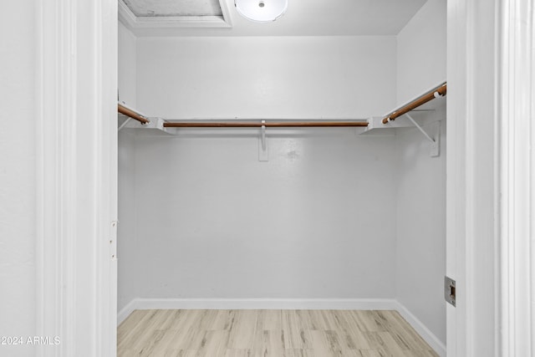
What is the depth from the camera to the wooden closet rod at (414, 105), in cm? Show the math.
Edges: (382, 123), (446, 87)
Actual size across the line of sight ≈ 39.8 cm
Size in the image = √((446 − 382)² + (123 − 87)²) = 73 px
Focal length ≈ 330 px
Depth = focal length × actual size / size in the image = 330 × 39.8 / 73 = 179.9 cm
